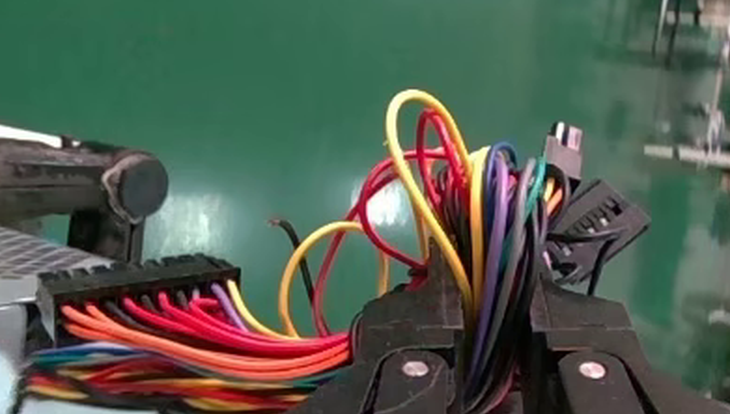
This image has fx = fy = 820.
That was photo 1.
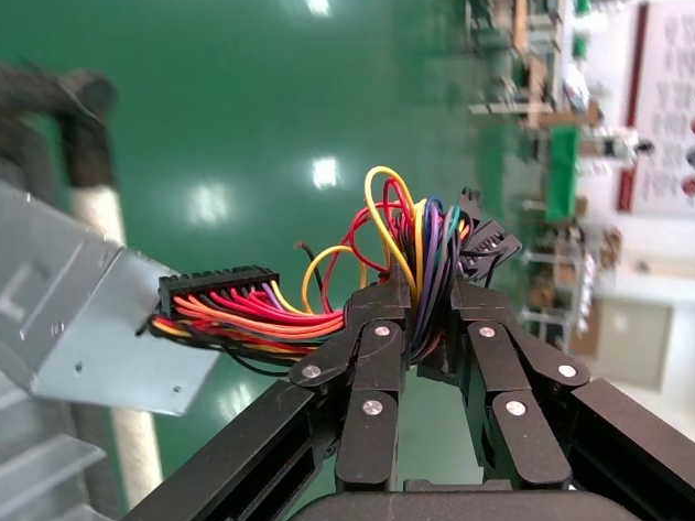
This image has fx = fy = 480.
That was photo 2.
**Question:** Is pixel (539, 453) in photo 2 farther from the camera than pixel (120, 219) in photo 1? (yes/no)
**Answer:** No.

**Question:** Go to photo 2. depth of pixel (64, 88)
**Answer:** Around 0.32 meters.

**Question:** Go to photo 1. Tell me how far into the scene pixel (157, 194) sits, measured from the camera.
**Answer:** Around 0.36 meters.

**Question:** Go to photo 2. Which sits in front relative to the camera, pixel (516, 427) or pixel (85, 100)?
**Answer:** Pixel (516, 427).

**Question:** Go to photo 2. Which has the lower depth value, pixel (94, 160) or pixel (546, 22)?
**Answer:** Pixel (94, 160).

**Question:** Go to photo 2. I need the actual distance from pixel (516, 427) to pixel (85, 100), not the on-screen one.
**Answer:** Around 0.34 meters.

